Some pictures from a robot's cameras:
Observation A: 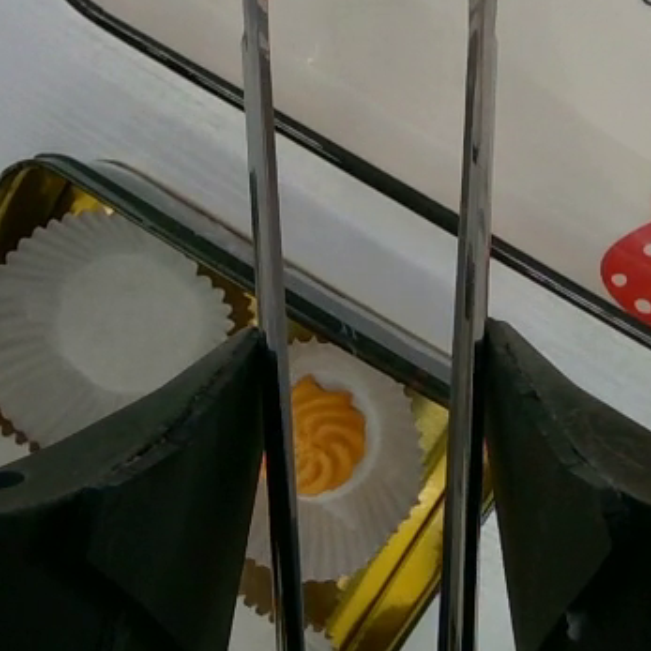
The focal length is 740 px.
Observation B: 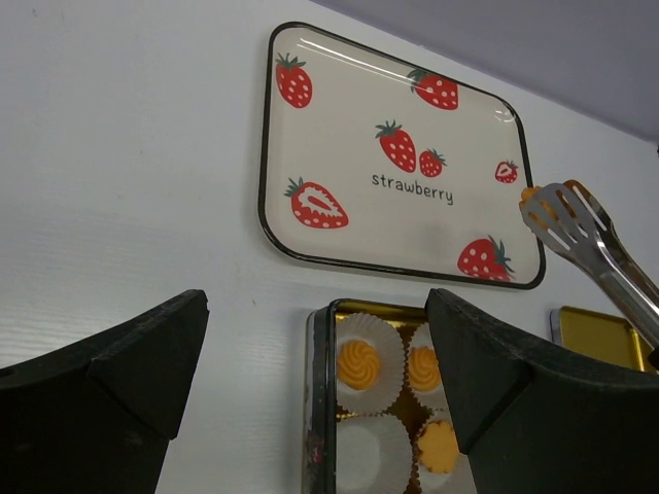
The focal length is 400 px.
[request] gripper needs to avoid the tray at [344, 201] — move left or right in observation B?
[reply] left
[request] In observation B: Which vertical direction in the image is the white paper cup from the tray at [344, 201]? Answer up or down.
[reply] down
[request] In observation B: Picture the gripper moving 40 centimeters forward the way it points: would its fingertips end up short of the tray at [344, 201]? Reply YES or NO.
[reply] NO
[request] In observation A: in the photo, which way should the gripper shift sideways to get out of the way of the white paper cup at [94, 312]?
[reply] right
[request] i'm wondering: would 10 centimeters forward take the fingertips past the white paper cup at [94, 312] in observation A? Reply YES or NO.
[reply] YES
